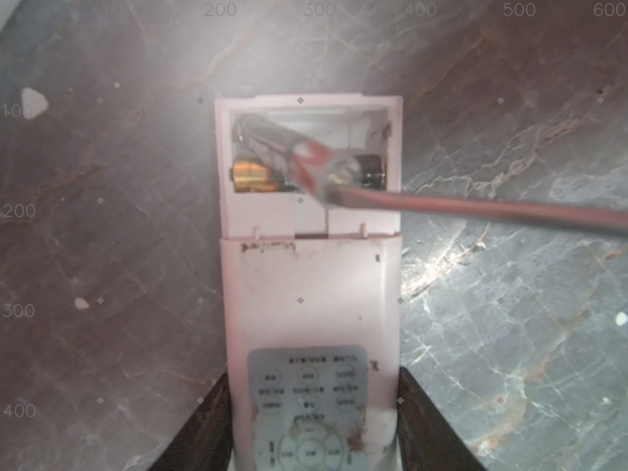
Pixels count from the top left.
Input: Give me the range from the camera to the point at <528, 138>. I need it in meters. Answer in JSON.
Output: {"value_m": 0.090}
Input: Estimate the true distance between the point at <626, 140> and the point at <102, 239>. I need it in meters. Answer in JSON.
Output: {"value_m": 0.182}
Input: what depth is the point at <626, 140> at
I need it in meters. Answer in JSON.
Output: {"value_m": 0.090}
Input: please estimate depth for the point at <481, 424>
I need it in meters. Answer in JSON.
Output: {"value_m": 0.103}
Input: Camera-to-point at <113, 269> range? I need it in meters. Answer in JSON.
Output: {"value_m": 0.092}
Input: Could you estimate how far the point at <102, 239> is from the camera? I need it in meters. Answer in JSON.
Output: {"value_m": 0.091}
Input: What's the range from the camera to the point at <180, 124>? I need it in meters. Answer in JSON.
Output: {"value_m": 0.087}
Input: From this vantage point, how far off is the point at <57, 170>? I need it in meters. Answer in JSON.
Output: {"value_m": 0.088}
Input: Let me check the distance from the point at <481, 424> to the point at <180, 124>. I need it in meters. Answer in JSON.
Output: {"value_m": 0.150}
